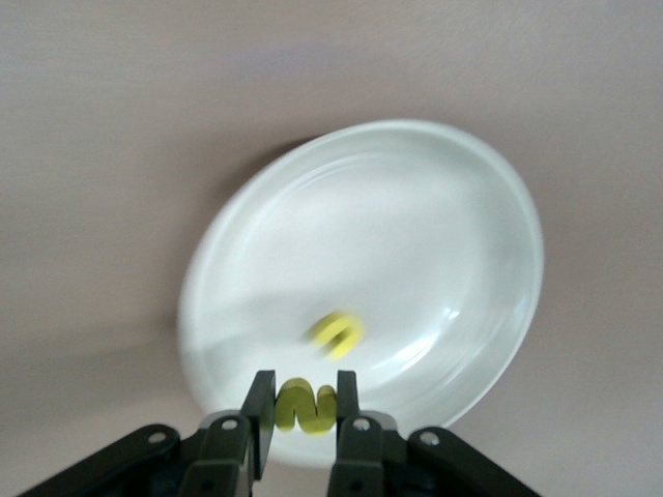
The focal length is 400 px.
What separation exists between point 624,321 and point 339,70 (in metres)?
0.286

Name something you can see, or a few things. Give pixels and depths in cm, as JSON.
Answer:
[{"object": "beige plate", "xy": [413, 208], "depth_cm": 21.8}]

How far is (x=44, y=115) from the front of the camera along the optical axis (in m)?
0.164

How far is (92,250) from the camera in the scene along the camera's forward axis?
0.185m

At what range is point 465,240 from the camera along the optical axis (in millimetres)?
233

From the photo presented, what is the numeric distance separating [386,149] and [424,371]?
0.475 feet

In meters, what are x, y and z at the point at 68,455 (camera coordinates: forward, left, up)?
(0.216, 0.144, -0.112)

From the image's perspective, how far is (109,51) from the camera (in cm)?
16.3

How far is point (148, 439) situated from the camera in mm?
108

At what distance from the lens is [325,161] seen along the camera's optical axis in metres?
0.189

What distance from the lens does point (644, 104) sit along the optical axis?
245mm

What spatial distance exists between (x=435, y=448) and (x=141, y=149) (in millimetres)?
166

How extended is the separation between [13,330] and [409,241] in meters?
0.202

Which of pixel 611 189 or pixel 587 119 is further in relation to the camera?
pixel 611 189

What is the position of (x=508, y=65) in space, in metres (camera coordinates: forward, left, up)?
(0.212, -0.093, 0.099)

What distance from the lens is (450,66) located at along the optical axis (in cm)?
20.4

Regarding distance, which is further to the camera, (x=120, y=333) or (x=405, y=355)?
(x=405, y=355)

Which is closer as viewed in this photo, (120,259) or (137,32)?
(137,32)
